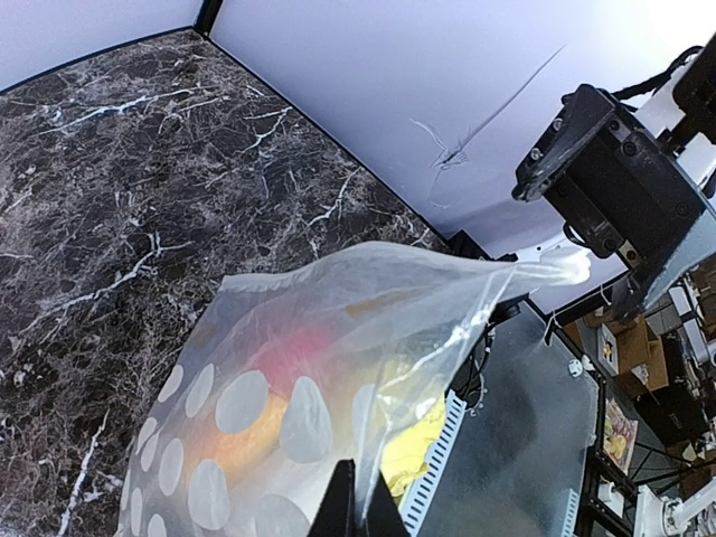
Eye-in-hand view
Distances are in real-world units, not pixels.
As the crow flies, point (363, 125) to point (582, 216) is twenty-four inches.
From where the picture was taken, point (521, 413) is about twenty-three inches away.
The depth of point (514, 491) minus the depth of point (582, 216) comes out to thirteen inches.
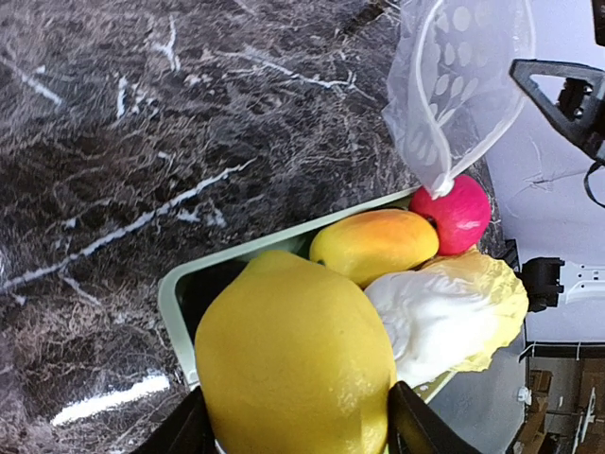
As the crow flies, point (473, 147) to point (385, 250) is four inches.
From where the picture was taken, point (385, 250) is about nine inches away.
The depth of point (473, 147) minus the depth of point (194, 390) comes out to six inches.
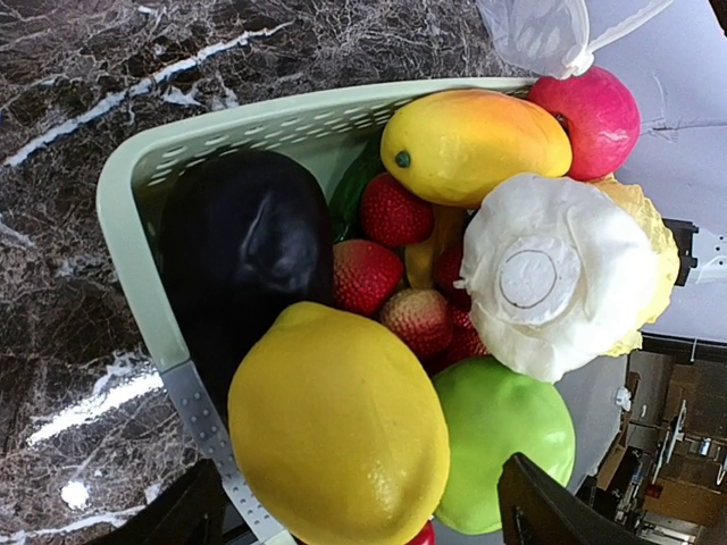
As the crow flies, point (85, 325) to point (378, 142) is seven inches.
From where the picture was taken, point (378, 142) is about nine inches away.
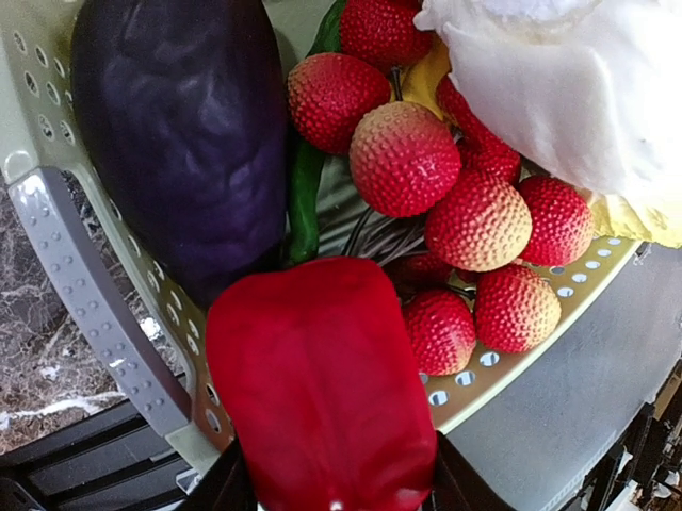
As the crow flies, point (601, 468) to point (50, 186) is thirty inches.
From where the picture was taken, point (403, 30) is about four inches away.
